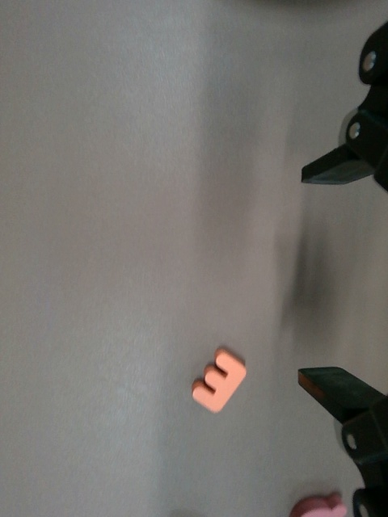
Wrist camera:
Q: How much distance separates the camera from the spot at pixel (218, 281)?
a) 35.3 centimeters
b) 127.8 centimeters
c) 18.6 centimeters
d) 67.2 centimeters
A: c)
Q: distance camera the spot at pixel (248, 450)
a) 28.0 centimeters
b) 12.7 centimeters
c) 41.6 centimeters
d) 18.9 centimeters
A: d)
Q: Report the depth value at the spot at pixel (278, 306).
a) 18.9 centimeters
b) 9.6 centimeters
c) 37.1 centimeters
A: a)
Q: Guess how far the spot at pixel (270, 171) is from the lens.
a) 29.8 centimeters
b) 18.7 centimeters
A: b)
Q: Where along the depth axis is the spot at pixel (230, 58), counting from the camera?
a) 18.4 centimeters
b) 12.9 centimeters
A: a)
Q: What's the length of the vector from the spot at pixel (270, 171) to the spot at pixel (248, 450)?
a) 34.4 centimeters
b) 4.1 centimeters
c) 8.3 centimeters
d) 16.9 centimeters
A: d)
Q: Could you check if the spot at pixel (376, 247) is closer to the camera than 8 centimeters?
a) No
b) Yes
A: a)
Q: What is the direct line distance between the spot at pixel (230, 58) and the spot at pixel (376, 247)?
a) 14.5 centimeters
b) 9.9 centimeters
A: a)
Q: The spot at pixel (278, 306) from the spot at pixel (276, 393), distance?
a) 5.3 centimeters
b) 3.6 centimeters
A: a)
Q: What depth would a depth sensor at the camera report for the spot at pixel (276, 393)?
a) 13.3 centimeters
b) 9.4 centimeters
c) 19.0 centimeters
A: c)
